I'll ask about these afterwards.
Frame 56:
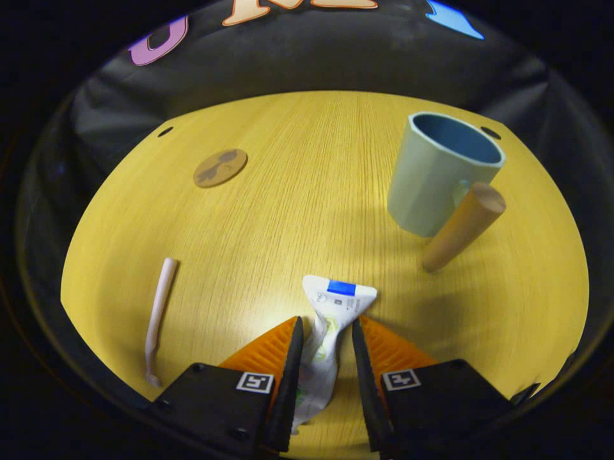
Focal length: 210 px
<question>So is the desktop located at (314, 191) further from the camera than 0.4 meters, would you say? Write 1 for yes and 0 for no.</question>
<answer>0</answer>
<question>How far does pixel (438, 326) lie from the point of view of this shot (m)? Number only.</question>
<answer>0.145</answer>
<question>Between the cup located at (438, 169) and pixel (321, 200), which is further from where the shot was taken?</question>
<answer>pixel (321, 200)</answer>
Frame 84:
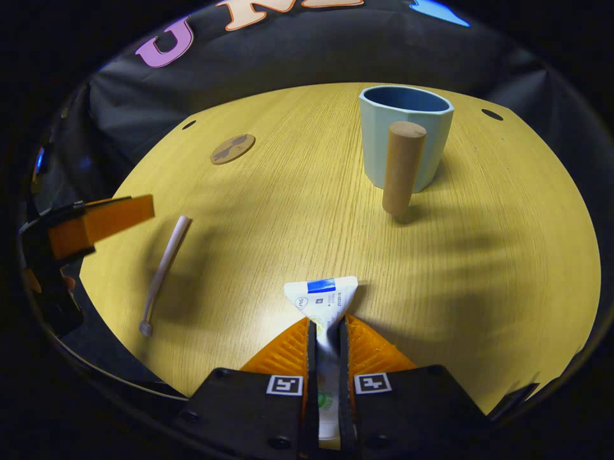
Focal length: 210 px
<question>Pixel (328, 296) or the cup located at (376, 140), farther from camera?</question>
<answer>cup located at (376, 140)</answer>
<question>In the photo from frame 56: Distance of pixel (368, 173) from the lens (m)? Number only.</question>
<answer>0.258</answer>
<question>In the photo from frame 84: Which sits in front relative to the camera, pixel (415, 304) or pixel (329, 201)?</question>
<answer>pixel (415, 304)</answer>
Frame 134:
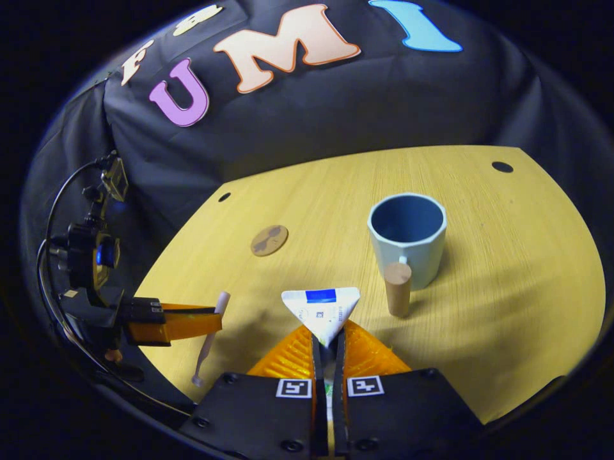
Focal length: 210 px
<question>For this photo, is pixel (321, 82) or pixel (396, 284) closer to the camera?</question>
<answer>pixel (396, 284)</answer>
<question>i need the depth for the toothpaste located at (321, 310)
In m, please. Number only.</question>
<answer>0.116</answer>
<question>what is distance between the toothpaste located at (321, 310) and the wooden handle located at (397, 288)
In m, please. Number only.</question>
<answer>0.061</answer>
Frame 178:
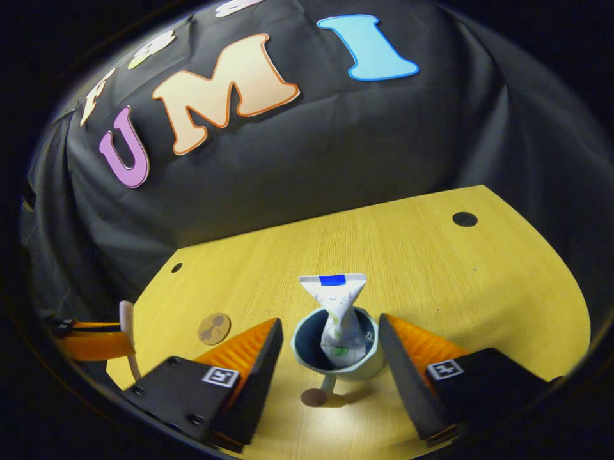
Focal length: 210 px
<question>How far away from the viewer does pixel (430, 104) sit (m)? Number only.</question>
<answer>0.326</answer>
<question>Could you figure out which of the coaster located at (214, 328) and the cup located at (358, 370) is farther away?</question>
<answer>coaster</answer>
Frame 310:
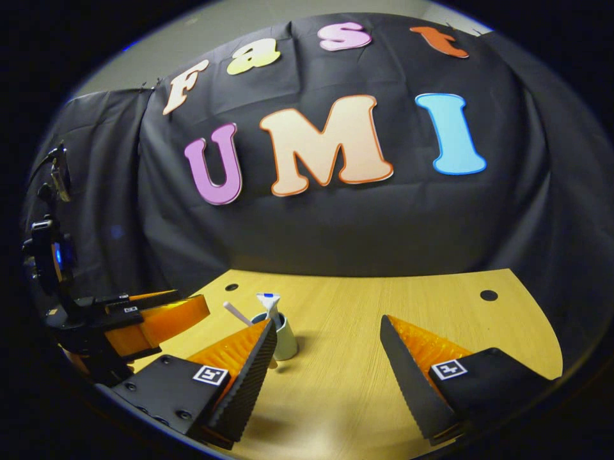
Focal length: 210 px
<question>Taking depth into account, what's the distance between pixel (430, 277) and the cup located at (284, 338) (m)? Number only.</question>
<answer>0.461</answer>
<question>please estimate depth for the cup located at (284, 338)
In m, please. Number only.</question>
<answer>0.340</answer>
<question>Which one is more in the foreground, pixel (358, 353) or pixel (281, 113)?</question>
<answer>pixel (358, 353)</answer>
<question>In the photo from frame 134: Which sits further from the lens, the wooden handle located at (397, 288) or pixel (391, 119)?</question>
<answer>pixel (391, 119)</answer>
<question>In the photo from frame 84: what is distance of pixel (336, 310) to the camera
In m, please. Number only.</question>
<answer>0.119</answer>
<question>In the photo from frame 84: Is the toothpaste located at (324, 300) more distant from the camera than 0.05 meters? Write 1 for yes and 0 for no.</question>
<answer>1</answer>
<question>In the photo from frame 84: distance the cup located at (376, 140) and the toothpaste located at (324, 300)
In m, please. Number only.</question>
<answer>0.143</answer>
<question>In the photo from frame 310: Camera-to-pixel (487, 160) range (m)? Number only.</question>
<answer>0.387</answer>
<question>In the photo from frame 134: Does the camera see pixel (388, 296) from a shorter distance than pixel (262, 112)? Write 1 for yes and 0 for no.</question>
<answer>1</answer>
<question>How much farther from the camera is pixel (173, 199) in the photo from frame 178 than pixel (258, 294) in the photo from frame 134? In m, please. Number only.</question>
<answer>0.238</answer>
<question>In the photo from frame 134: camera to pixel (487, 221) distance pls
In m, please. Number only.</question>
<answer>0.222</answer>
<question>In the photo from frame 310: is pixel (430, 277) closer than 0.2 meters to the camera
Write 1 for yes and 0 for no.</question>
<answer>0</answer>
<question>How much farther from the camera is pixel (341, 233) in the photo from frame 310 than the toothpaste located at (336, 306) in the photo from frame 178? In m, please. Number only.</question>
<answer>0.502</answer>
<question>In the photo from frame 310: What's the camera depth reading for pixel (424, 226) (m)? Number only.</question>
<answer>0.527</answer>
